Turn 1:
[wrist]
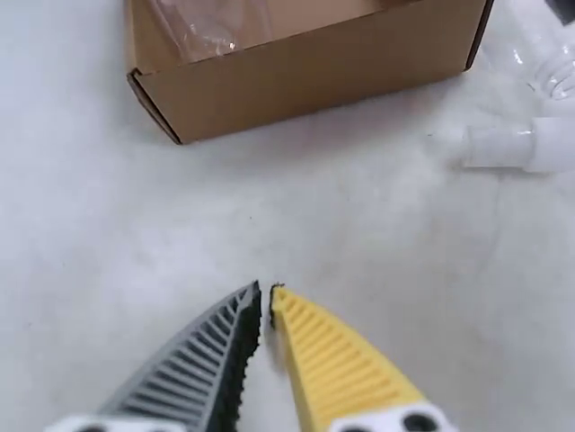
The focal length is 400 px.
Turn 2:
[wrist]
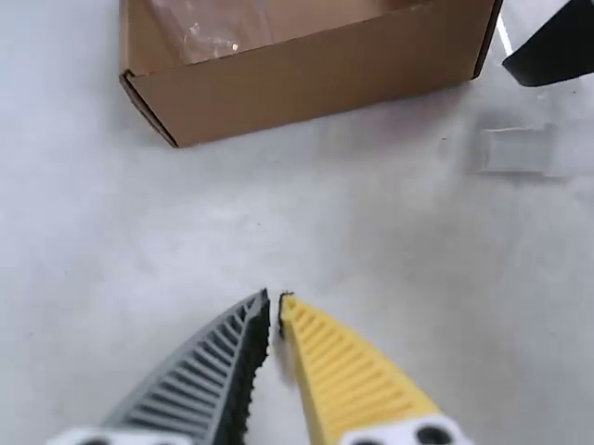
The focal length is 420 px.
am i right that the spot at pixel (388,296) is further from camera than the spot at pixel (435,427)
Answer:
yes
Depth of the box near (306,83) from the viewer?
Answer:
around 19.0 centimetres
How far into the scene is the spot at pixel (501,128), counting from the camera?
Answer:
around 19.5 centimetres
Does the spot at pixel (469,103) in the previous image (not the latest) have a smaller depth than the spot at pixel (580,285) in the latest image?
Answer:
no
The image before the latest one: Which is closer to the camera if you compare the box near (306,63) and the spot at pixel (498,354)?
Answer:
the spot at pixel (498,354)
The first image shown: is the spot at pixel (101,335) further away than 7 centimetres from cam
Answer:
yes
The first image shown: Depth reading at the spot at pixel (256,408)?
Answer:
around 16.0 centimetres
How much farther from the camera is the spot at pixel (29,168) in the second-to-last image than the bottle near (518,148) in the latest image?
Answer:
5.1 centimetres
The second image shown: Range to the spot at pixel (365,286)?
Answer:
around 17.5 centimetres
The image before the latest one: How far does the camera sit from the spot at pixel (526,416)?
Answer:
around 14.4 centimetres
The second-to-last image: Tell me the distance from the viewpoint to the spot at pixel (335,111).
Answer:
around 21.2 centimetres
